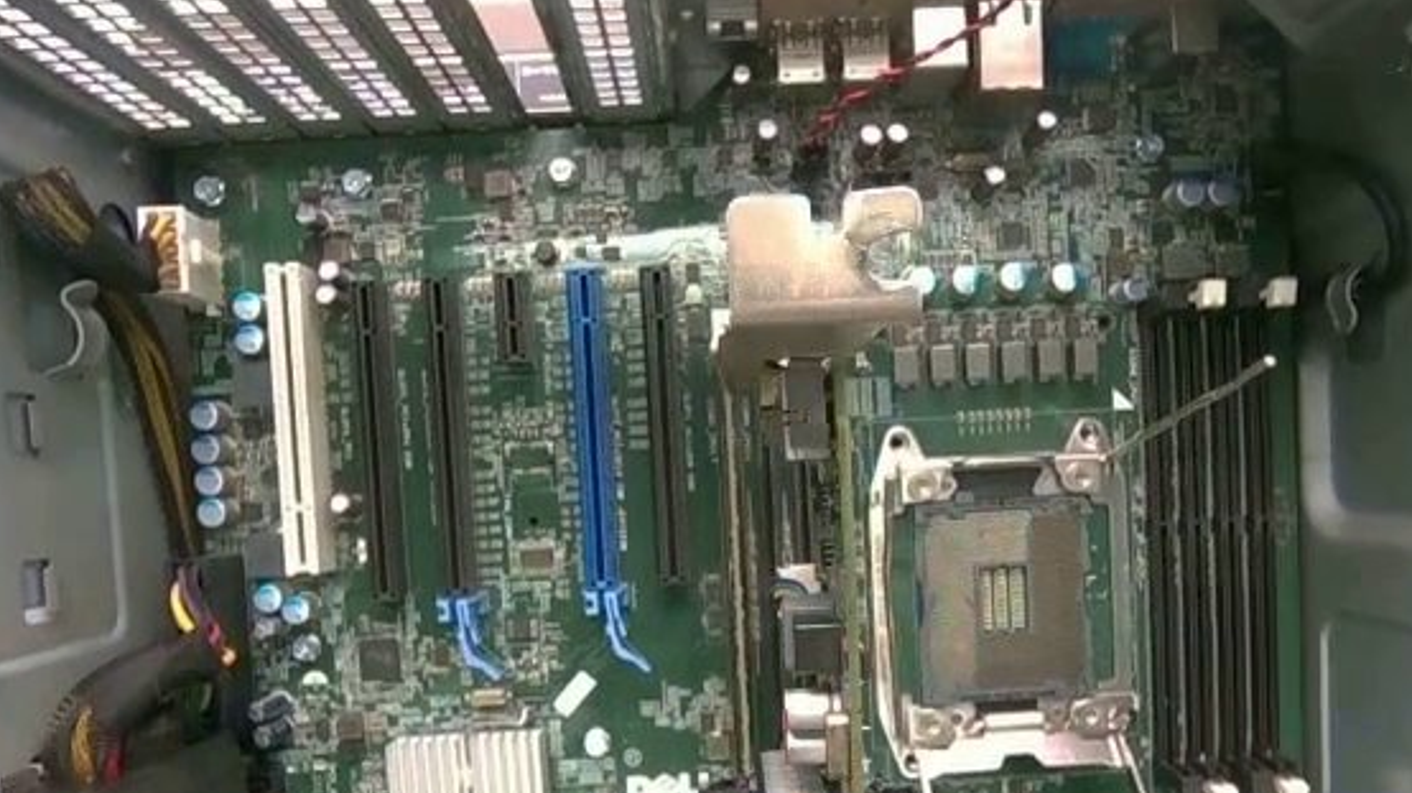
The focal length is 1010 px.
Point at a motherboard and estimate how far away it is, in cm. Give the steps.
Position in the image: (559, 554)
Endpoints: (207, 527), (1297, 479)
Span in the image = √((1297 - 207)² + (527 - 479)²) = 1091 px
True span ≈ 31.7 cm
Distance from the camera = focal length × true span / span in the image = 1010 × 31.7 / 1091 = 29.3 cm
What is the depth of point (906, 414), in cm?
29.1
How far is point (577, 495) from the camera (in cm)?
28.9
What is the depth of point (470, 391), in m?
0.287
